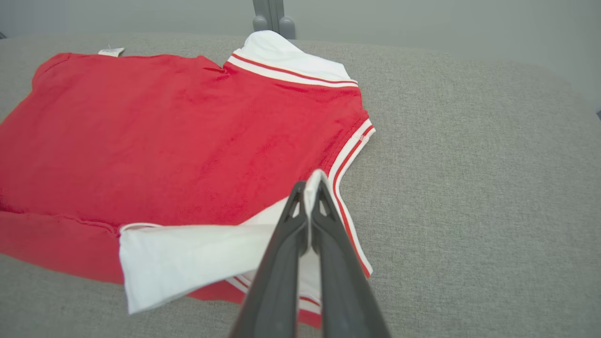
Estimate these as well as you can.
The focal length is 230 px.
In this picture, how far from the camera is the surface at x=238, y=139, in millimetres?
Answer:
About 242 millimetres
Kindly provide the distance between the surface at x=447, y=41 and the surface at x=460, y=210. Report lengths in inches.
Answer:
About 20.7 inches
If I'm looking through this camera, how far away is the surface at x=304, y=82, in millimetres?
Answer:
About 268 millimetres
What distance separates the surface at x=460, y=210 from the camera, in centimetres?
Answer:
About 21.0 centimetres
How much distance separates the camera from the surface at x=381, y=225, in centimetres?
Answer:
About 20.3 centimetres
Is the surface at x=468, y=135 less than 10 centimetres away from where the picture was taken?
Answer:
No
